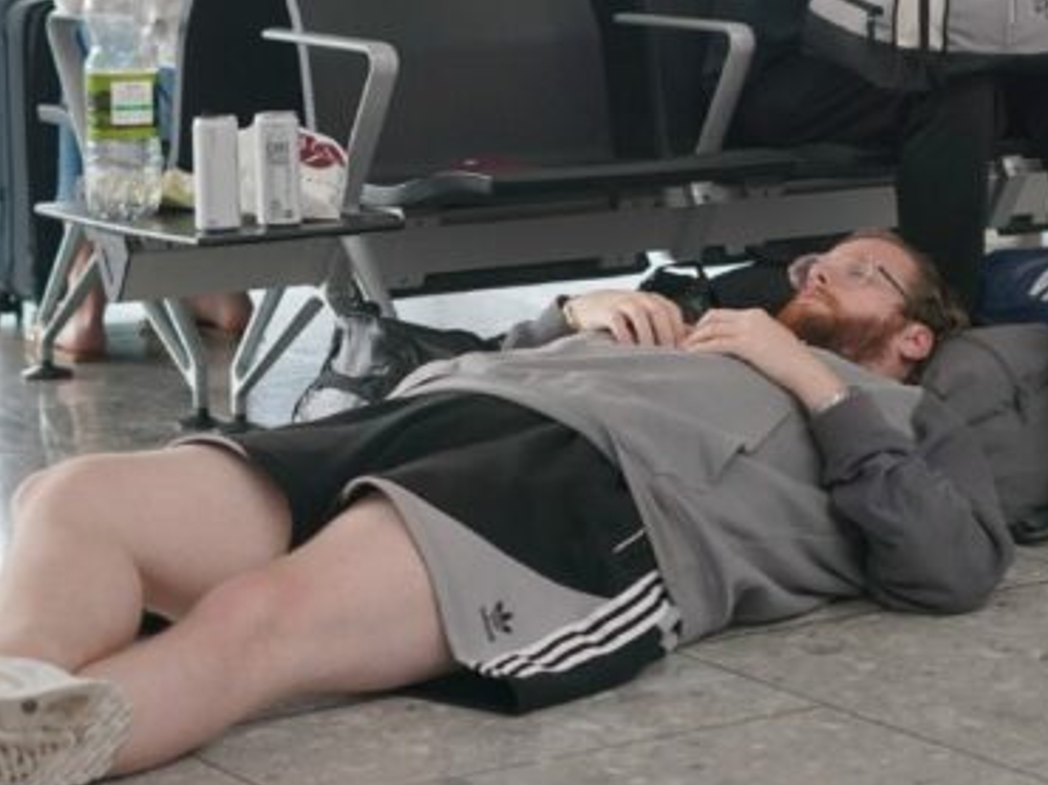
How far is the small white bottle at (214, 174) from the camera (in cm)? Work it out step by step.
Edge pixels: (216, 115), (219, 232)
Actual size ≈ 16.4 cm
Apparent size = √((219 − 216)² + (232 − 115)²) = 117 px
Focal length ≈ 3140 px
Depth = focal length × actual size ÷ apparent size = 3140 × 16.4 ÷ 117 = 440.1 cm
